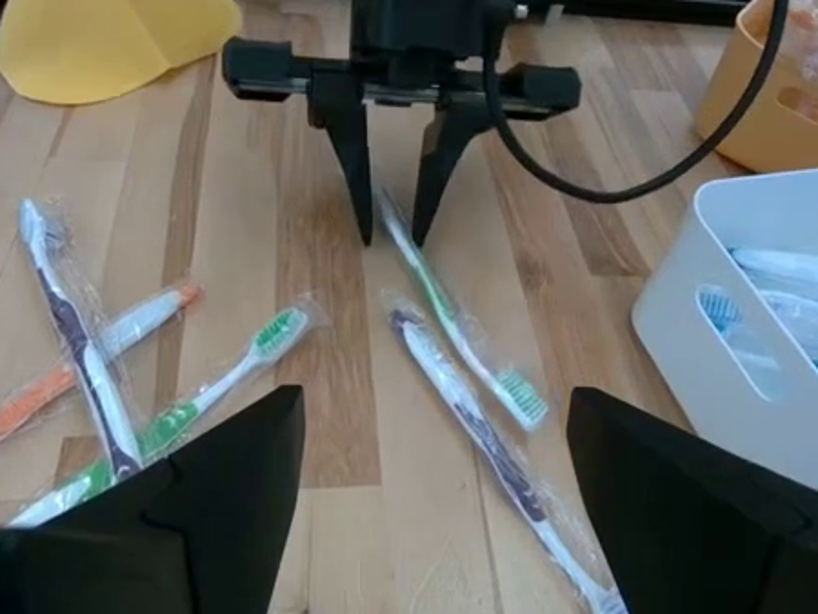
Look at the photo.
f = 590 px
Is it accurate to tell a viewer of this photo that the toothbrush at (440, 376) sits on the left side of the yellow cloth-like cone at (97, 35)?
No
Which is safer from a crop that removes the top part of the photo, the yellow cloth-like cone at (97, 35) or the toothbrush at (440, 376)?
The toothbrush
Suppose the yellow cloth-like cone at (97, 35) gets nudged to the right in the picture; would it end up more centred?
Yes
